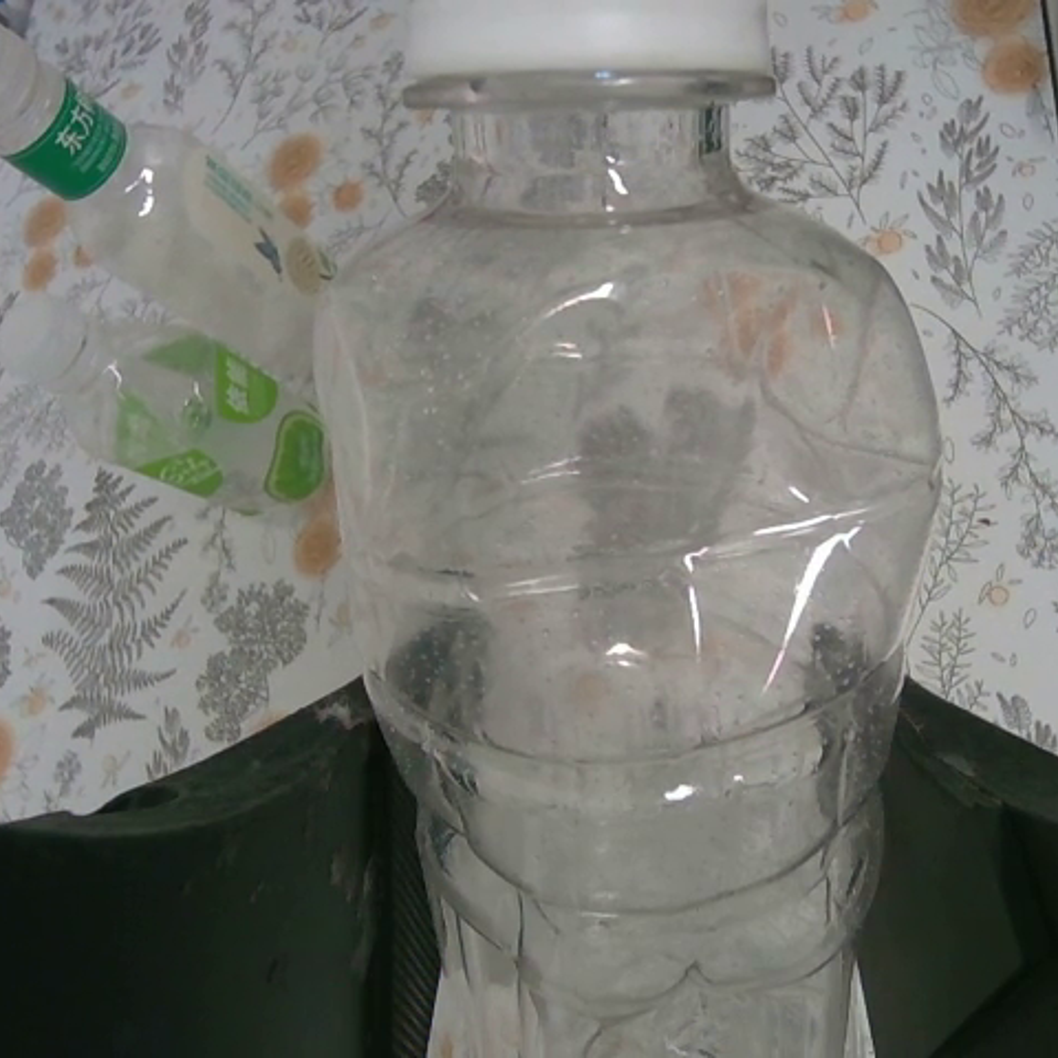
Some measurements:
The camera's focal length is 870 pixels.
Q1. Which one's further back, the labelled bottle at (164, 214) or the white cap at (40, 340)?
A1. labelled bottle

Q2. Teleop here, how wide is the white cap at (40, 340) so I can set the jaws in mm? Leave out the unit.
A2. 30

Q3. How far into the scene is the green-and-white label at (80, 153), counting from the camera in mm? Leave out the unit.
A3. 333

